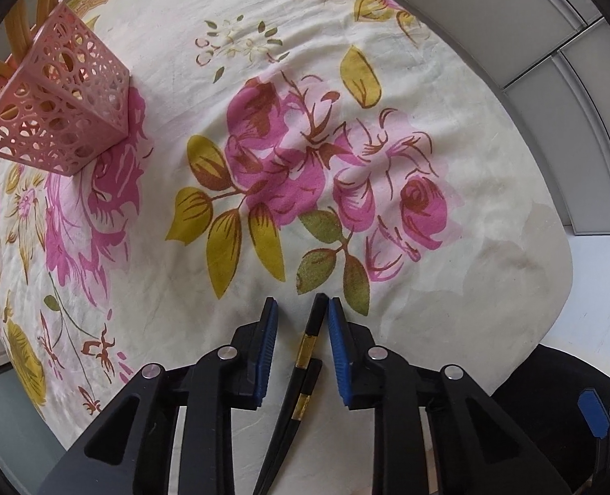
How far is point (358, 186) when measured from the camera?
0.13m

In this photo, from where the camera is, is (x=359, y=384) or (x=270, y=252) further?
(x=270, y=252)

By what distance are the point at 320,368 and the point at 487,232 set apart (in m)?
0.13

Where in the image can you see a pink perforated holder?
[63, 112]

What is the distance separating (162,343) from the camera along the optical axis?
0.13 metres

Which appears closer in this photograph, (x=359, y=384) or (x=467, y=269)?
(x=359, y=384)

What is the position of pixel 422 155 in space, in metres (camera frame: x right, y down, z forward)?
(0.067, -0.052, 0.126)

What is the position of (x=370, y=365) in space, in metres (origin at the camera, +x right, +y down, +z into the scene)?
(0.021, 0.039, 0.074)

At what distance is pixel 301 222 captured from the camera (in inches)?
4.98

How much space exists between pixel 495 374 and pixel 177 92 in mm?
295

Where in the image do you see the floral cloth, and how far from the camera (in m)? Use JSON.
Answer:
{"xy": [427, 288], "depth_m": 0.127}

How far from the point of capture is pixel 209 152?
4.93 inches

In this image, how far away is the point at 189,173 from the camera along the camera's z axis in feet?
0.41

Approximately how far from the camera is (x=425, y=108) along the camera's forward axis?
0.12 metres

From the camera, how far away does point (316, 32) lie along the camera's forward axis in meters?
0.12

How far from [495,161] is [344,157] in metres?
0.11

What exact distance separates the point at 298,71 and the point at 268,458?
24.7 cm

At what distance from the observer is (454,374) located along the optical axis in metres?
0.06
